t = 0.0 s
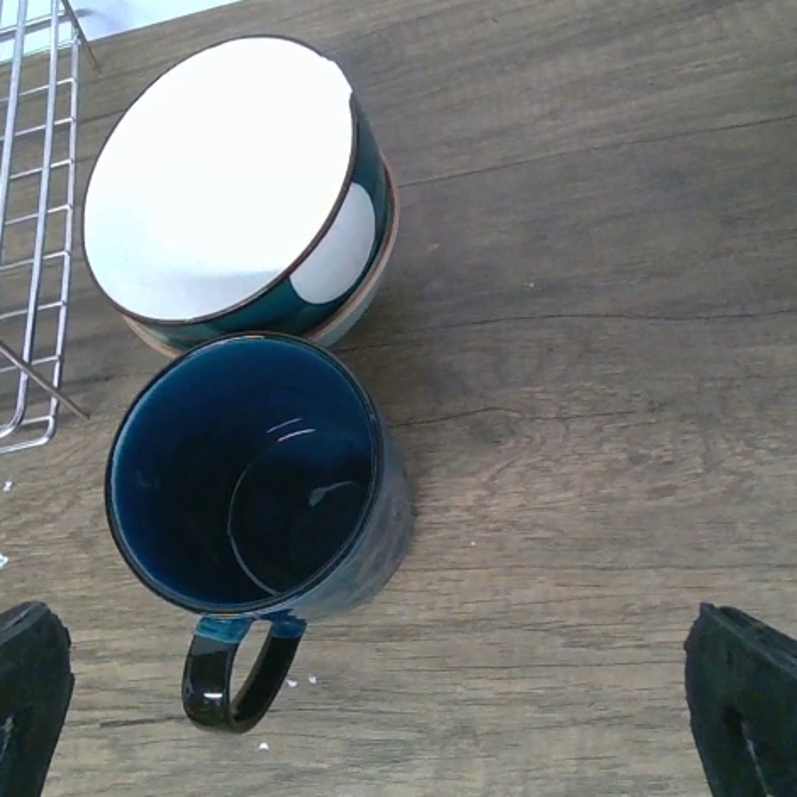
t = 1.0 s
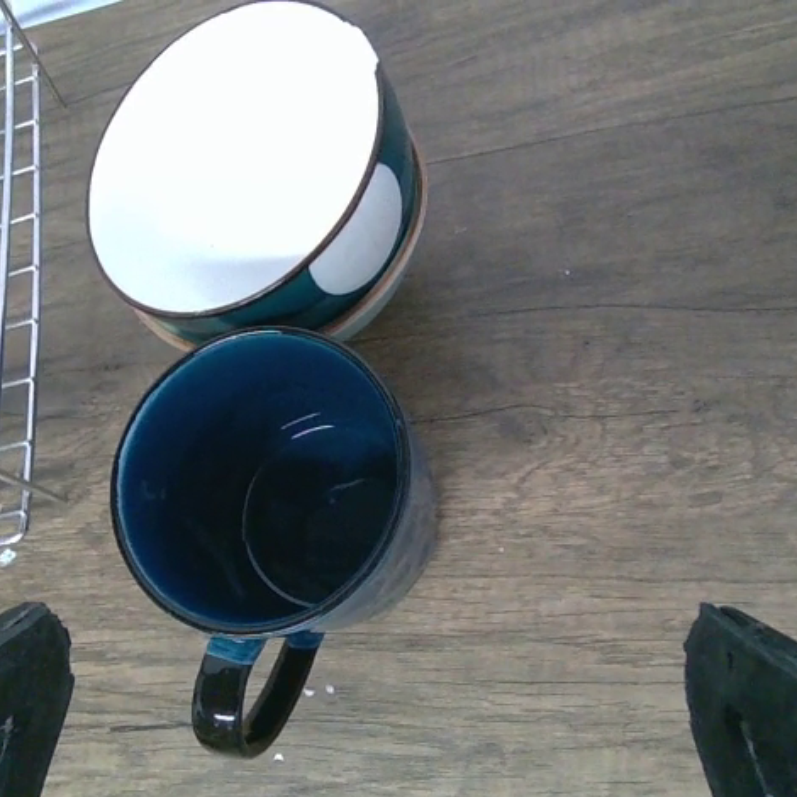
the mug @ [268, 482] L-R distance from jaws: 43 mm to the left.
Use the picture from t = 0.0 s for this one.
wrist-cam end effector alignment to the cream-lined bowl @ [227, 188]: 54 mm to the left, then 42 mm up.
